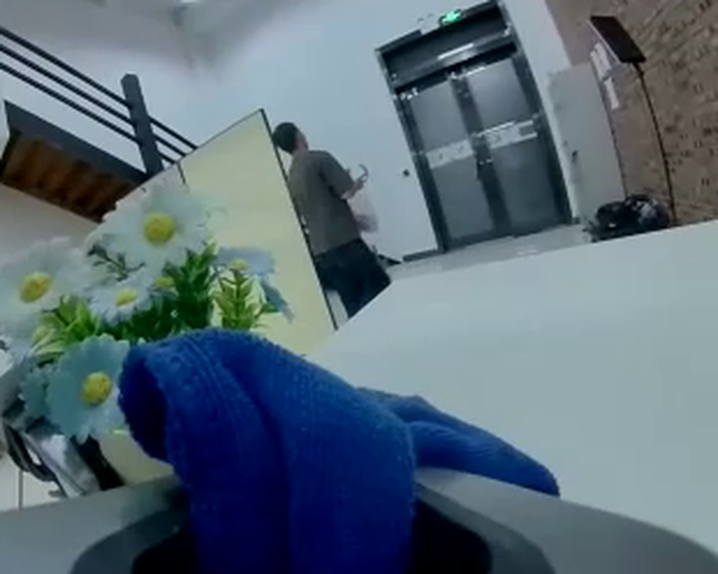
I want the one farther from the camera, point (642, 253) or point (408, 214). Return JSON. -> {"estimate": "point (408, 214)"}
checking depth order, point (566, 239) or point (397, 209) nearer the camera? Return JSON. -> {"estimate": "point (566, 239)"}
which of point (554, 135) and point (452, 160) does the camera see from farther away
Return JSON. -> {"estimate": "point (452, 160)"}
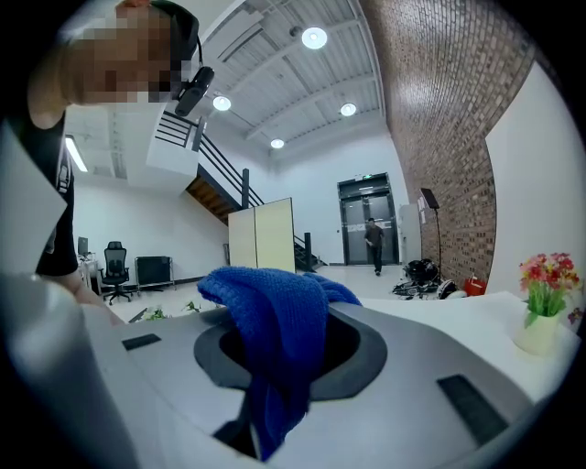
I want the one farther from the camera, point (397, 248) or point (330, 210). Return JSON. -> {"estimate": "point (330, 210)"}
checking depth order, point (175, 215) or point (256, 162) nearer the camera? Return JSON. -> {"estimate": "point (175, 215)"}
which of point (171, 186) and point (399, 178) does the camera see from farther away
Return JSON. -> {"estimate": "point (399, 178)"}
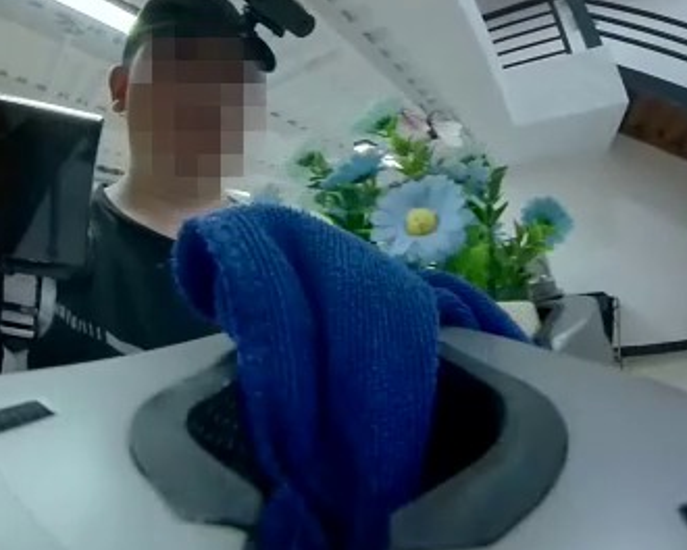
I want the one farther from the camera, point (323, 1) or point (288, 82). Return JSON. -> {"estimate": "point (288, 82)"}
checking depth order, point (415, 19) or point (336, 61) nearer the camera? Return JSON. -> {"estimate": "point (415, 19)"}
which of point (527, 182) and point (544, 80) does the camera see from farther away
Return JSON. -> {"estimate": "point (527, 182)"}
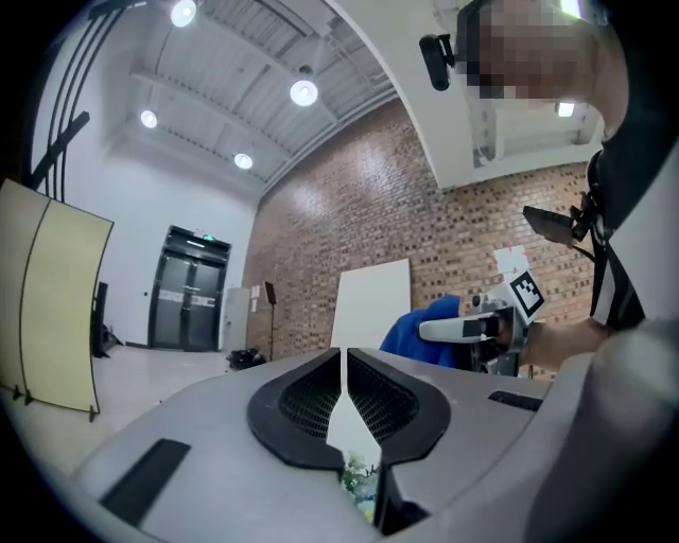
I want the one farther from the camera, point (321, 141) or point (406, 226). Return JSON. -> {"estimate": "point (321, 141)"}
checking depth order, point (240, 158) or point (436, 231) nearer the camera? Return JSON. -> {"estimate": "point (436, 231)"}
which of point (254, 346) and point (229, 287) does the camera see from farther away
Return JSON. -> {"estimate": "point (229, 287)"}
